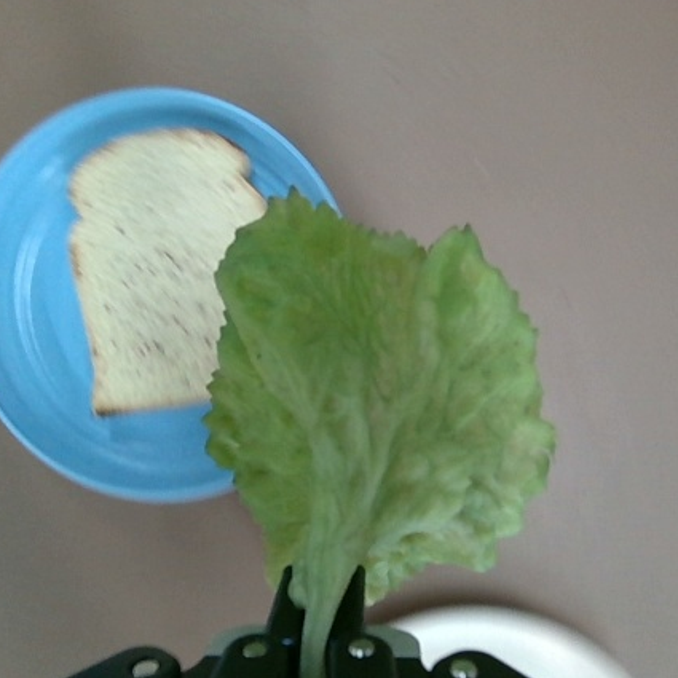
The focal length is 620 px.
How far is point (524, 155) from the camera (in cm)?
30.9
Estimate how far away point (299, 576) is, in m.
0.139
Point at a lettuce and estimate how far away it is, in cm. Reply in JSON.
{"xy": [383, 437], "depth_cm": 14.1}
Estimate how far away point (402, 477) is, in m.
0.142
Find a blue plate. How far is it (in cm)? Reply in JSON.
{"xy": [24, 339], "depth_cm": 31.2}
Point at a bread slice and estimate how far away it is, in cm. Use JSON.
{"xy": [163, 198], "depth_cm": 29.0}
